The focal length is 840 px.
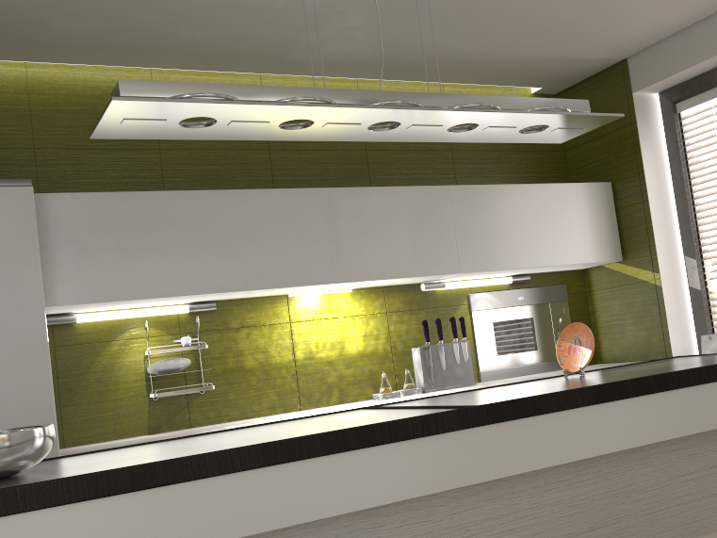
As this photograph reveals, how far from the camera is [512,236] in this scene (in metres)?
4.16

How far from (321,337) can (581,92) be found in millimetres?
2075

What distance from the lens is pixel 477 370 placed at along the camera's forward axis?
4.35m

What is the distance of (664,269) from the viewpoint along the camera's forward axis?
4.29 meters

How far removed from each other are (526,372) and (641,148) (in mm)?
1323

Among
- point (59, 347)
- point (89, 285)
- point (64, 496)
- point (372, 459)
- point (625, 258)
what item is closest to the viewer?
point (64, 496)

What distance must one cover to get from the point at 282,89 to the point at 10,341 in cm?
138

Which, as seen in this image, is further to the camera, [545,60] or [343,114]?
[545,60]

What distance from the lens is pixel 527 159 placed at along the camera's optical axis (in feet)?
15.4

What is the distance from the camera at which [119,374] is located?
3.54 meters

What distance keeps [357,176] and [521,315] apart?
1.18 m

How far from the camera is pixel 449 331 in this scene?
4306 mm

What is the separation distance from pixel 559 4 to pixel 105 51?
1895 mm

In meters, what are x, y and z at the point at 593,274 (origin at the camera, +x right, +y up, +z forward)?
(1.33, -0.03, 4.70)

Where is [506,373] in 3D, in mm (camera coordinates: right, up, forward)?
(787, -556, 4408)

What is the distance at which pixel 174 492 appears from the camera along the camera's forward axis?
179 centimetres

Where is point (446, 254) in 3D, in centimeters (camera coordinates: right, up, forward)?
(42, 7, 397)

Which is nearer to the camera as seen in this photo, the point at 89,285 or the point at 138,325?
the point at 89,285

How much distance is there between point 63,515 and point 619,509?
1.70 meters

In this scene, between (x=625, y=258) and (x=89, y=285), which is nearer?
(x=89, y=285)

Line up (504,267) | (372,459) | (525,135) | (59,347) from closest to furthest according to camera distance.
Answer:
(372,459) → (525,135) → (59,347) → (504,267)

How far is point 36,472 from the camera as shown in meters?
1.95

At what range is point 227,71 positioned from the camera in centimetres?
386
